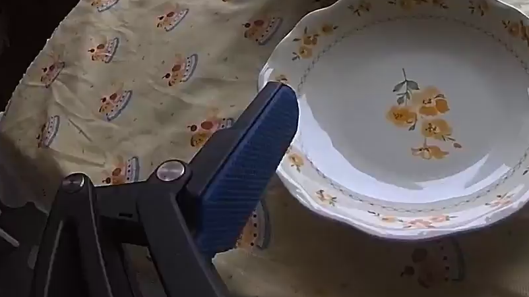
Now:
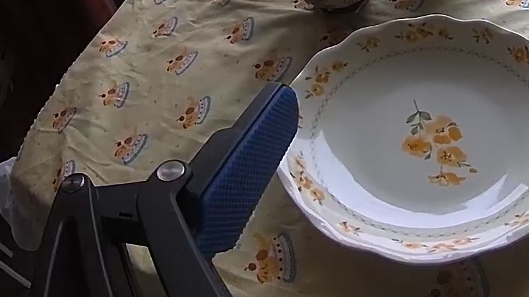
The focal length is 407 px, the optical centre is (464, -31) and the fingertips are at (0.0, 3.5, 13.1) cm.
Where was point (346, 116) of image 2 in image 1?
[332, 81]
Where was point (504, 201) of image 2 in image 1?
[487, 179]
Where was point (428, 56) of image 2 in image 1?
[420, 24]
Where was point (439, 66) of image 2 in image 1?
[431, 34]
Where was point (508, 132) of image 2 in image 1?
[497, 108]
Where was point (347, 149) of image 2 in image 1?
[330, 114]
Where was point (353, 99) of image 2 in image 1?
[340, 63]
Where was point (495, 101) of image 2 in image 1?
[485, 75]
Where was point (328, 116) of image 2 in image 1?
[314, 80]
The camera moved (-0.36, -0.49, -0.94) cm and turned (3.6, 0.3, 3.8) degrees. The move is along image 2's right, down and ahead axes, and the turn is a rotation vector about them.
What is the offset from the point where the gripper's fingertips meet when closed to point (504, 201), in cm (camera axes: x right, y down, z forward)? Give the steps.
Same point in image 1: (487, 179)
Lens distortion: too large to triangulate
Depth by eye ≈ 22.3 cm
Right of the camera ≈ 2.5 cm
Down from the camera ≈ 14.4 cm
Offset = (right, down, depth) - fingertips = (2.5, 14.4, 22.3) - (0.0, 3.5, 13.1) = (2.5, 10.9, 9.2) cm
Is that point where the fingertips would close? no
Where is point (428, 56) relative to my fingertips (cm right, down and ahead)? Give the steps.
Same point in image 1: (420, 24)
Lens distortion: small
Corrected for the turn = (420, 24) rotated by (-3.6, -0.3, -3.8) degrees = (422, 53)
Shift in x = 422 - 428 = -6 px, too small to triangulate
Depth by eye ≈ 33.8 cm
Right of the camera = (x - centre x) × depth / focal length = (428 - 464) × 33.8 / 407 = -3.0 cm
Down from the camera = (y - centre y) × depth / focal length = (56 - (-31)) × 33.8 / 407 = 7.2 cm
Offset = (right, down, depth) - fingertips = (-3.0, 7.2, 33.8) - (0.0, 3.5, 13.1) = (-3.0, 3.7, 20.7) cm
Is that point where the fingertips would close? no
